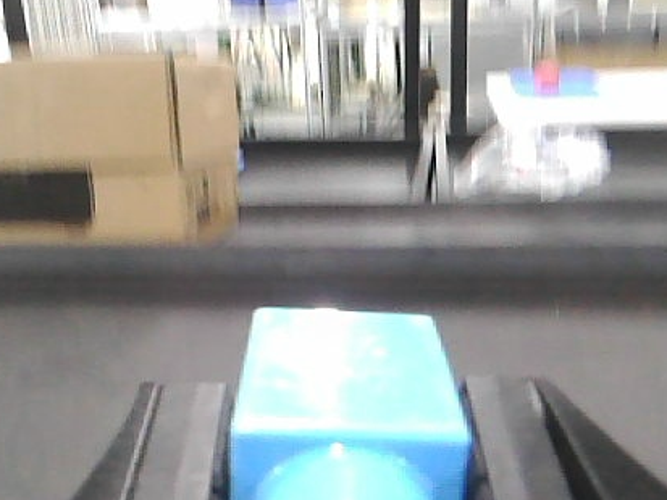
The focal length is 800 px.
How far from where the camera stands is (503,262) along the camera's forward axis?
0.900 m

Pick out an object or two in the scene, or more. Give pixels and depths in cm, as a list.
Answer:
- blue block (344, 370): 10.6 cm

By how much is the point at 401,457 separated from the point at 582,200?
1.132 m

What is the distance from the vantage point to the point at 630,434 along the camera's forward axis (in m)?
0.680

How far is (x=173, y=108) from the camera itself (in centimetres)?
92.5

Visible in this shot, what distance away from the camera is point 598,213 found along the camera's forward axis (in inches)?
45.79

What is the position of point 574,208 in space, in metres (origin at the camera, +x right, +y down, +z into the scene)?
(0.353, -0.061, 1.173)

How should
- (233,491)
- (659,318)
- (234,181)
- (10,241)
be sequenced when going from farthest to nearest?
(234,181), (10,241), (659,318), (233,491)

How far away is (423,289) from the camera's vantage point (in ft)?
3.047

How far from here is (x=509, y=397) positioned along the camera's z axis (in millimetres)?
104

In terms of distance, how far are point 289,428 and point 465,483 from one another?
0.021 meters

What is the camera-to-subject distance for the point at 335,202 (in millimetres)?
1153

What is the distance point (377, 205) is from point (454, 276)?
258 millimetres

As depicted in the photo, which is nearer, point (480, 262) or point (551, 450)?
point (551, 450)

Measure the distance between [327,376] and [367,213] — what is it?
1.041 m

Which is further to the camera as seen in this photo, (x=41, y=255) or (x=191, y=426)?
(x=41, y=255)

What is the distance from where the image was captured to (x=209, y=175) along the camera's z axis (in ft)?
3.395

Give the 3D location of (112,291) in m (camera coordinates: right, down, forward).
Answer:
(-0.268, 0.050, 0.979)
